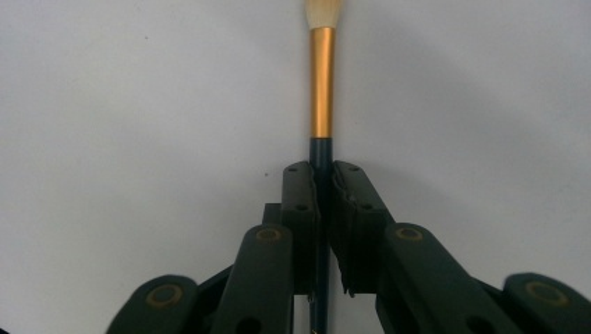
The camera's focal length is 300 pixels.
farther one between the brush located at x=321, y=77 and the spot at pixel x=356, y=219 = the brush located at x=321, y=77
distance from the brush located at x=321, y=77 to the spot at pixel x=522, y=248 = 9.7 centimetres
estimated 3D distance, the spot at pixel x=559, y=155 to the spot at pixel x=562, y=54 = 3.4 centimetres
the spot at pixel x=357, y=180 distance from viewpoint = 8.2 centimetres
